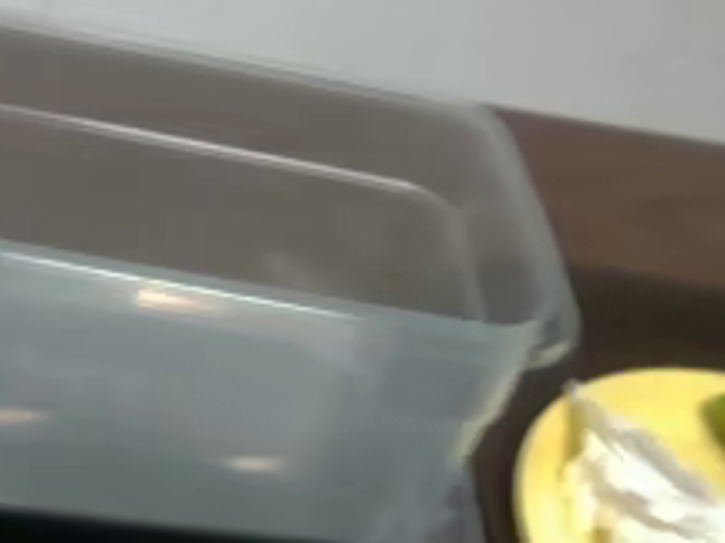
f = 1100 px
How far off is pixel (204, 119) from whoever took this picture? 35.8 centimeters
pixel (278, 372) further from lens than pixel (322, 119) no
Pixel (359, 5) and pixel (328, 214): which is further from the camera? pixel (359, 5)
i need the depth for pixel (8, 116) 35.3 centimeters
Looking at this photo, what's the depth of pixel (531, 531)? 32.9 centimeters
